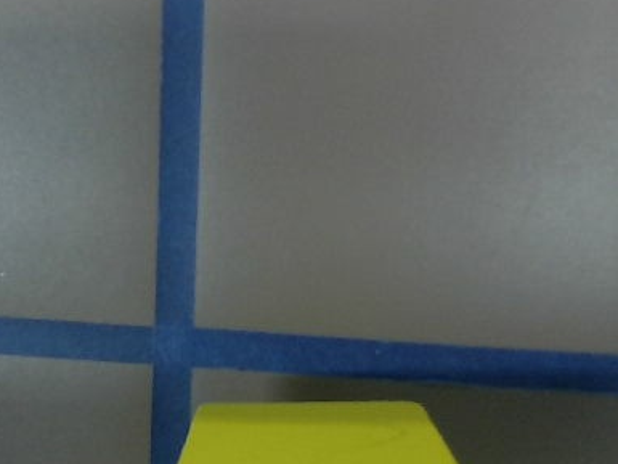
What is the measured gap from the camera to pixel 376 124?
0.180m

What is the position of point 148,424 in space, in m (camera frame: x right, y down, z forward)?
(-0.041, 0.050, 0.187)

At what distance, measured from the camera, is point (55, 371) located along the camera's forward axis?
0.186 metres

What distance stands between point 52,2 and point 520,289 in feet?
0.438

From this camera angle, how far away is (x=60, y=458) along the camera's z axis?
0.188 m

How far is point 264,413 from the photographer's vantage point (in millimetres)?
154

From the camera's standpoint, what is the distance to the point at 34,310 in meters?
0.185

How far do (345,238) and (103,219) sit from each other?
2.38 inches

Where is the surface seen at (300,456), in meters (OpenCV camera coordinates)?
(-0.001, 0.041, 0.135)

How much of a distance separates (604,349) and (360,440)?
0.076 meters

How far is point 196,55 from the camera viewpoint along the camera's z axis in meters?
0.179

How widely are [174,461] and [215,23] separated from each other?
0.110m

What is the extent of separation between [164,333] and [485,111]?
95 millimetres

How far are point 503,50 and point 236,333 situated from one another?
9.3cm

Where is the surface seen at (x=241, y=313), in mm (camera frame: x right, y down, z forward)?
(-17, 20, 184)

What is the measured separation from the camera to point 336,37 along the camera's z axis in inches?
7.03

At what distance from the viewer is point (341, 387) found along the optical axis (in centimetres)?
18.6

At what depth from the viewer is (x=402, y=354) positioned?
18.5 cm
